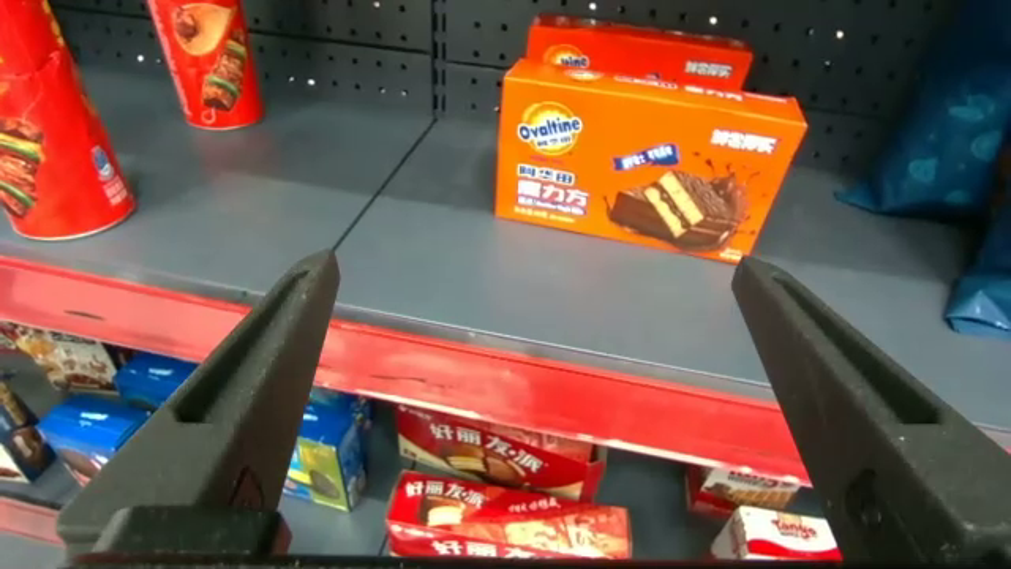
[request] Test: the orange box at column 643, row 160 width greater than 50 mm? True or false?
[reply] true
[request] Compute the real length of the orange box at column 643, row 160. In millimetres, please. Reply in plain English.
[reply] It measures roughly 175 mm.
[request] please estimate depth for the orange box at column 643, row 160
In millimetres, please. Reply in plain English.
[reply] Somewhere near 320 mm.
